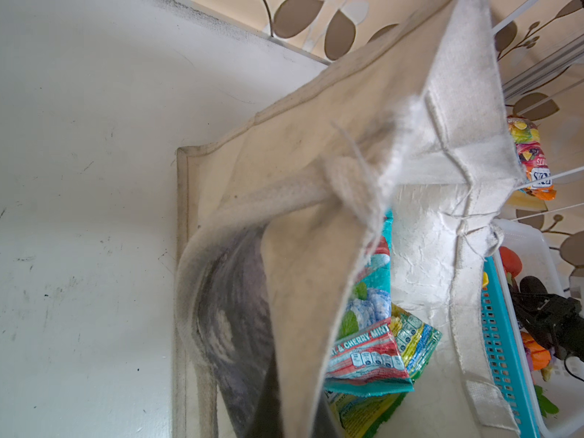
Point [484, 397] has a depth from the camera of 235 mm.
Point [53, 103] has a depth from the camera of 280 mm.
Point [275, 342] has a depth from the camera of 75 mm.
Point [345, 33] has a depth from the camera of 508 mm.
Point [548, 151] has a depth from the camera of 635 mm.
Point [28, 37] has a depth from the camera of 286 mm.
